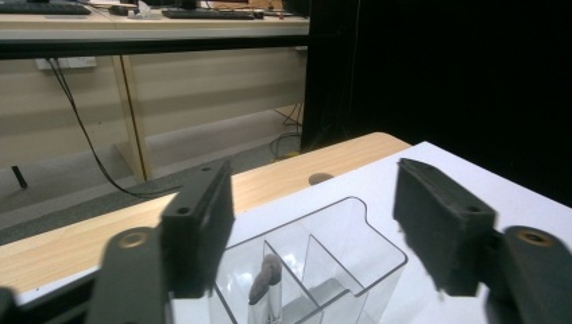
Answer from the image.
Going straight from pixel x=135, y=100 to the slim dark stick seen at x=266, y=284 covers 133.8 cm.
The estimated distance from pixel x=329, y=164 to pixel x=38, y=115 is 111.7 cm.
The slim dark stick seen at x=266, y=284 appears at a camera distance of 10.2 cm.
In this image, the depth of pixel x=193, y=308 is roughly 24.6 cm.
